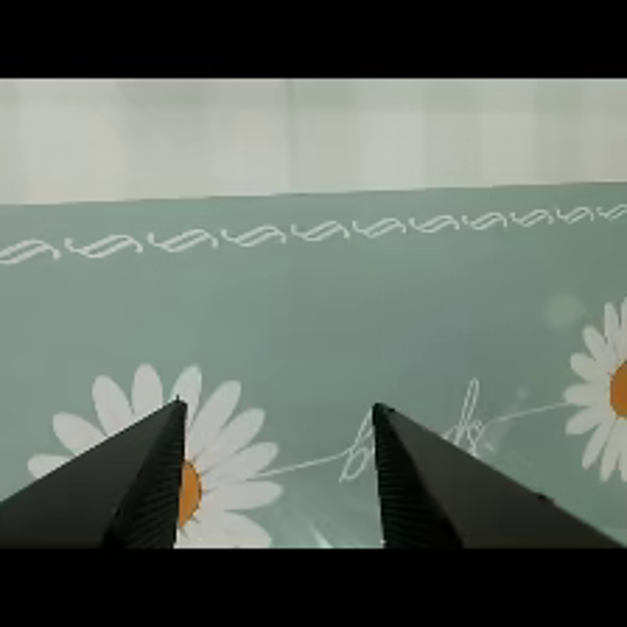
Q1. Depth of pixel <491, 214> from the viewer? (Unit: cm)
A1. 37.7 centimetres.

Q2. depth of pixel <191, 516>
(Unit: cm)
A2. 31.1 centimetres.

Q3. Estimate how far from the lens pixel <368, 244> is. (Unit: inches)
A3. 13.5 inches.

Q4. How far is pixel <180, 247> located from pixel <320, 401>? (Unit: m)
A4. 0.104 metres.

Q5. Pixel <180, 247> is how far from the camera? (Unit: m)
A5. 0.300 metres.

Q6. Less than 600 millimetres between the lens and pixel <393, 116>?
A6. Yes.

